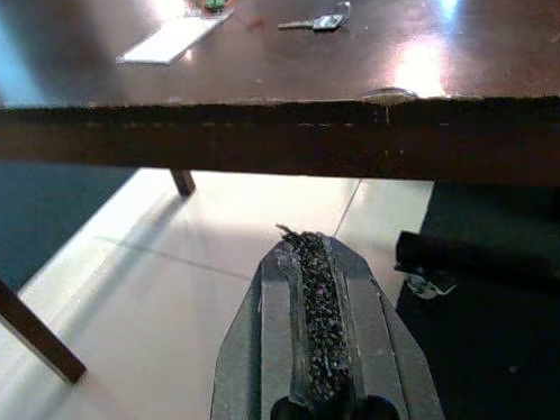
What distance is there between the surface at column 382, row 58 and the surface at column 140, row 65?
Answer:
About 7.7 inches
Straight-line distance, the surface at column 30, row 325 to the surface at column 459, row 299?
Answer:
About 33.4 inches
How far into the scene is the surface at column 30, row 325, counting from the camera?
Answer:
About 33.8 inches
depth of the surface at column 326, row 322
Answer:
About 3.1 inches
